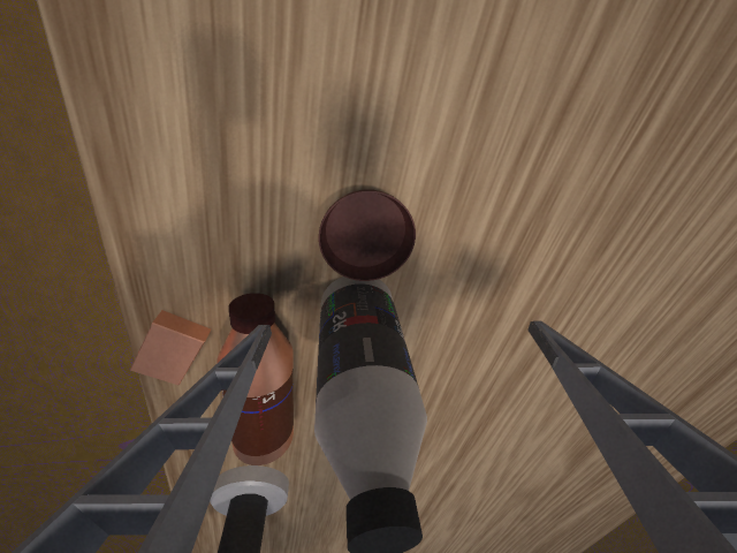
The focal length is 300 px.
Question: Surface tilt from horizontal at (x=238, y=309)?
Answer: roughly 90°

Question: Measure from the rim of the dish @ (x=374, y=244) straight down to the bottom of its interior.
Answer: roughly 0.013 m

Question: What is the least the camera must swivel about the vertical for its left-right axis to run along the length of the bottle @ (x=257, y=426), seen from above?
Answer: roughly 83°

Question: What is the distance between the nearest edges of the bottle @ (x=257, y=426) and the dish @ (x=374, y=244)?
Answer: roughly 0.047 m

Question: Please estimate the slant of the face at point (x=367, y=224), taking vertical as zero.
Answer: roughly 90°

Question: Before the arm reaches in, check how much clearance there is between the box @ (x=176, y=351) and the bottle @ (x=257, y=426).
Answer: roughly 0.015 m

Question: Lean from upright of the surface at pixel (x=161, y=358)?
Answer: roughly 90°

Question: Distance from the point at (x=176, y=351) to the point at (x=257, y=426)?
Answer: roughly 0.087 m

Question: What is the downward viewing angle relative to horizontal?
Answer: roughly 58°

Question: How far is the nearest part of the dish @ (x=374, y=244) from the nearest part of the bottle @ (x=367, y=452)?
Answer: roughly 0.004 m

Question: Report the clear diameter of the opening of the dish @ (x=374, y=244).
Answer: roughly 0.064 m

